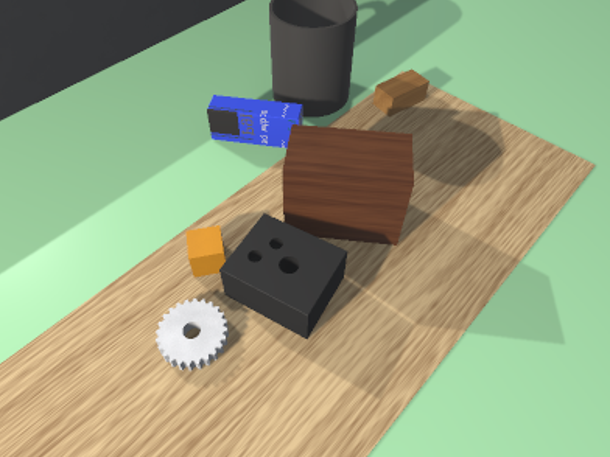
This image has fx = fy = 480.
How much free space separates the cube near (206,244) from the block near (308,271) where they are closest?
~11 mm
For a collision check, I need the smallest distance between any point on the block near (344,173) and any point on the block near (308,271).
~14 mm
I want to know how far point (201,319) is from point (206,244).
~58 mm
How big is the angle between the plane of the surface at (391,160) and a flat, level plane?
~0°
